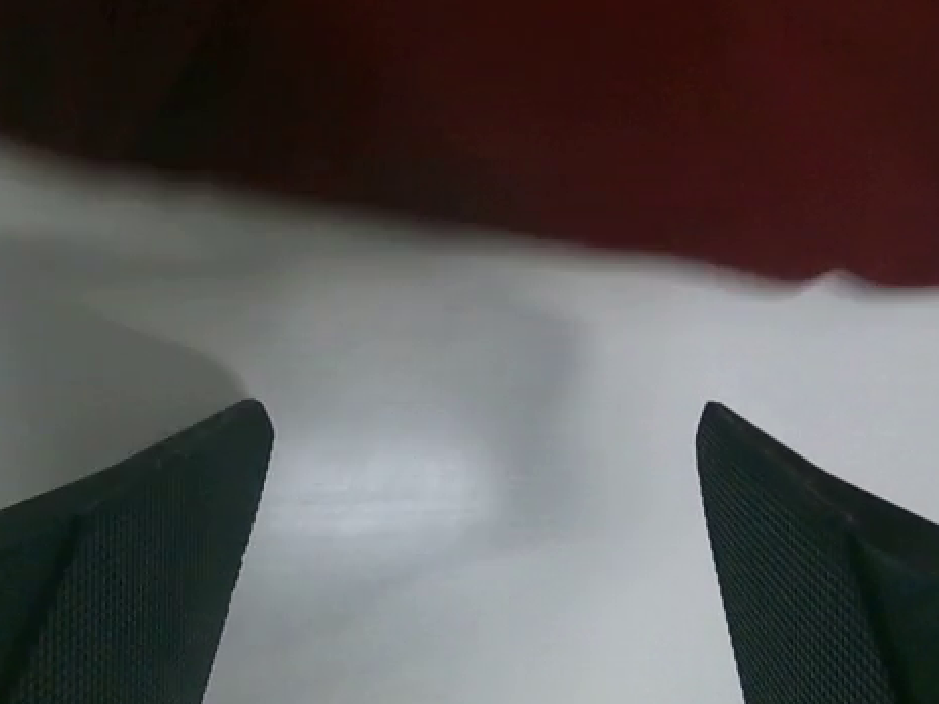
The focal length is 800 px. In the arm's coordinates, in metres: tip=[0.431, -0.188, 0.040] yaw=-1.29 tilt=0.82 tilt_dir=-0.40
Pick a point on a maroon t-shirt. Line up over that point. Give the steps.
Maroon t-shirt: pixel (672, 39)
Spot straight below the gripper: (410, 375)
Error right in the image: about 0.060 m
Error up in the image: about 0.070 m
Image right, in the arm's axes = (cos(yaw), sin(yaw)) = (cos(-1.29), sin(-1.29)) = (0.277, -0.961)
Image up, in the arm's axes = (-sin(yaw), cos(yaw)) = (0.961, 0.277)
Move = error right * image right + error up * image up = 0.060 * (0.277, -0.961) + 0.070 * (0.961, 0.277) = (0.084, -0.038) m
New position = tip + move = (0.431, -0.188) + (0.084, -0.038) = (0.515, -0.226) m
Distance to move = sqrt(0.084^2 + (-0.038)^2) = 0.092 m
Already lined up (within 0.02 m)? 0.092 >= 0.02, so no
